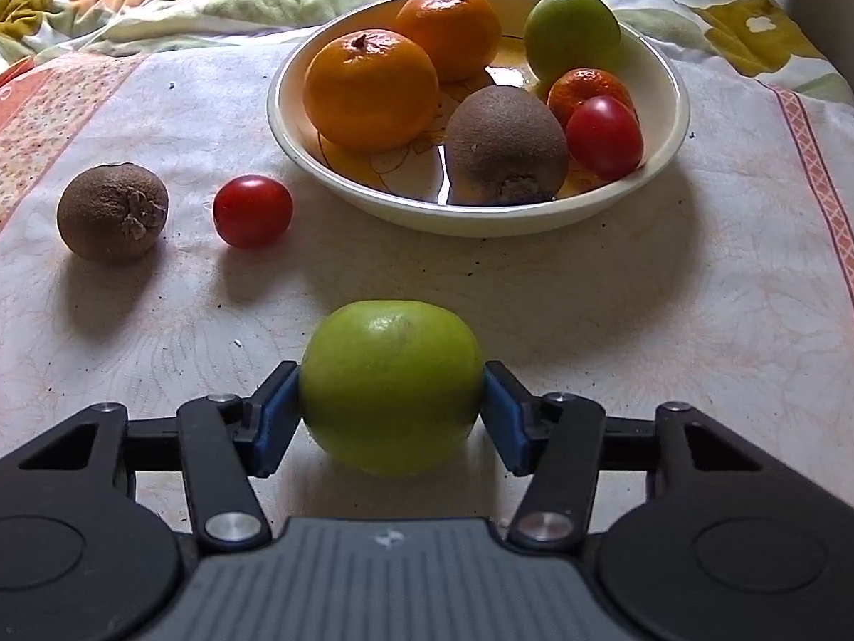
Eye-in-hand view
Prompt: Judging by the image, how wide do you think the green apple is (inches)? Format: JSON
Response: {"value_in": 1.7}

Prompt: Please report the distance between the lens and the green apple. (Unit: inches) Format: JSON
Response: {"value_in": 4.6}

